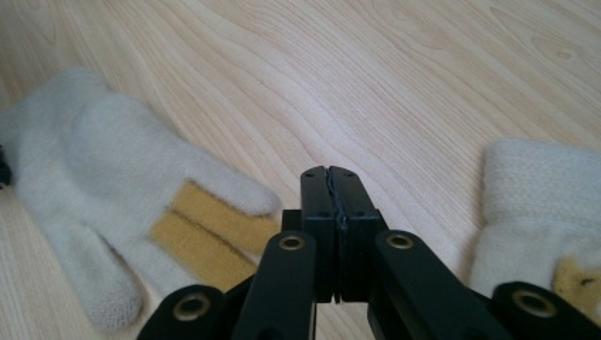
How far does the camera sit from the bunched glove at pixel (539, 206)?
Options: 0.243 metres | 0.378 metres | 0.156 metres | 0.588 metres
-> 0.156 metres
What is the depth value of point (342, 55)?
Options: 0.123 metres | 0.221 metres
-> 0.221 metres
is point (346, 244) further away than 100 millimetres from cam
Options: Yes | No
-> No
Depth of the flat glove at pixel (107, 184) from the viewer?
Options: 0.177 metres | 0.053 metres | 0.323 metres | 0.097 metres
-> 0.177 metres
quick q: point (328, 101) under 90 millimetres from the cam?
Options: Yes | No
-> No
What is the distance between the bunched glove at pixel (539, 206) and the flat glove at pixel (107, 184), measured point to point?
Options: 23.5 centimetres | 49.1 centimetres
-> 23.5 centimetres
